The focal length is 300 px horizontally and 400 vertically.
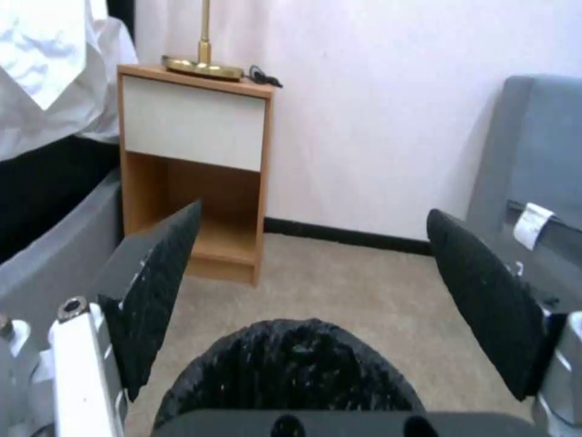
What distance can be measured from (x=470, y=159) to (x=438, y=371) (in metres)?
0.69

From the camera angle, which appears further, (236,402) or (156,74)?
(156,74)

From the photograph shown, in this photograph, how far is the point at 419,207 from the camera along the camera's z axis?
120.2 cm

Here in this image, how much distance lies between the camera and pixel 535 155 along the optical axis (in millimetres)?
992

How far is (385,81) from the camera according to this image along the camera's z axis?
1.07 meters

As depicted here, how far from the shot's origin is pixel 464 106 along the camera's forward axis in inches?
43.16

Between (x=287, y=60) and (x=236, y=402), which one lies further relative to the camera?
(x=287, y=60)

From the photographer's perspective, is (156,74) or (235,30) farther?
(235,30)

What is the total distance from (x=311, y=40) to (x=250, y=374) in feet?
2.99

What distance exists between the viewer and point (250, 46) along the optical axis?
1030 millimetres

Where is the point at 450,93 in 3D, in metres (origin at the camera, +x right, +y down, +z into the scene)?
(0.573, -0.340, 1.083)

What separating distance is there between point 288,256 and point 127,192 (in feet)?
1.78

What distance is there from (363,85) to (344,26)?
0.16 metres

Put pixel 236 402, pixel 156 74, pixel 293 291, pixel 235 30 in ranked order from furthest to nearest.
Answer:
pixel 235 30 > pixel 293 291 > pixel 156 74 > pixel 236 402

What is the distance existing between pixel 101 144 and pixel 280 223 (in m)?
0.64

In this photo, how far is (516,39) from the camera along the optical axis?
103.3cm

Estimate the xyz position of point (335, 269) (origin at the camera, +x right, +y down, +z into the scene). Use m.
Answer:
(0.152, 0.138, 1.063)

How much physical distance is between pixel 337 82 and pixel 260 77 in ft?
0.90

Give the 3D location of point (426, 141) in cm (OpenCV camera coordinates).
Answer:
(50.8, -21.9, 113.1)

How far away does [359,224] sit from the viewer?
121.7 centimetres

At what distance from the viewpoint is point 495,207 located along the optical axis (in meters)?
1.06

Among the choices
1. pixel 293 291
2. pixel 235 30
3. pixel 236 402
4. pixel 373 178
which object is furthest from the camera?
pixel 373 178

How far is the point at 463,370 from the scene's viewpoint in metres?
0.76
